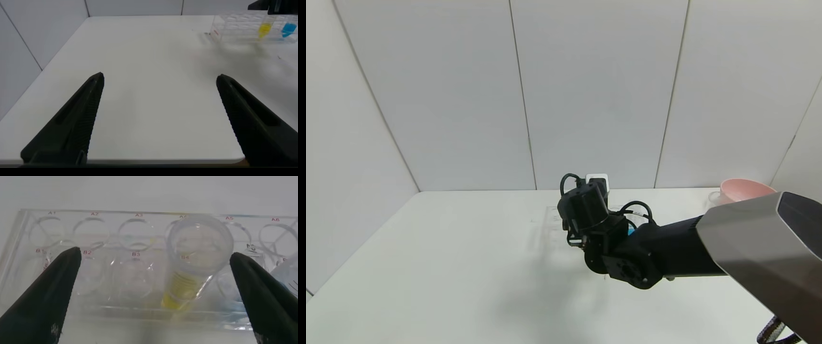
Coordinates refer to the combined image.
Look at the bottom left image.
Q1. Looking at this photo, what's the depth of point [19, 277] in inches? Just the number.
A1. 8.6

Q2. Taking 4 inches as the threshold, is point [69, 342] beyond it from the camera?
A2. Yep

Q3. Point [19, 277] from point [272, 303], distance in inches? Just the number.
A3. 9.4

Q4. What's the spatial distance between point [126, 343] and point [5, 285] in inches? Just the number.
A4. 5.8

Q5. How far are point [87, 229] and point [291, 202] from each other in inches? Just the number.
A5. 10.5

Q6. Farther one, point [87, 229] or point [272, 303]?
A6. point [87, 229]

